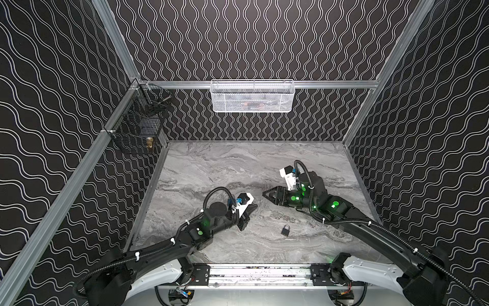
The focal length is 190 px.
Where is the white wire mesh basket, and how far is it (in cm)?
(231, 95), 102.8 cm
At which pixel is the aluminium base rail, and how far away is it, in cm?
(263, 276), 76.9 cm
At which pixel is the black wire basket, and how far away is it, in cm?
(142, 113), 101.2 cm
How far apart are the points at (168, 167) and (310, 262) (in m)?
0.86
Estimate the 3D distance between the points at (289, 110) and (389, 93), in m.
0.46
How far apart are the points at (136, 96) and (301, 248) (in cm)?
102.0
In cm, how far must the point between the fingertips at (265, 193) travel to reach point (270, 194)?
2.5
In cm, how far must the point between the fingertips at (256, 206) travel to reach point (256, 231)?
18.3
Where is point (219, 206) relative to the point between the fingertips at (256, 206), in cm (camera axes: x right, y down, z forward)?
-12.7, -3.6, -14.4
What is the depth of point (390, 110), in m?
0.88
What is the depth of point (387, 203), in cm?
88.2
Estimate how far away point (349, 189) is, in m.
1.01
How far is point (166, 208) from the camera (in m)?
0.94
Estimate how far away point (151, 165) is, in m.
1.10
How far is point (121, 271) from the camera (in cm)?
45.4
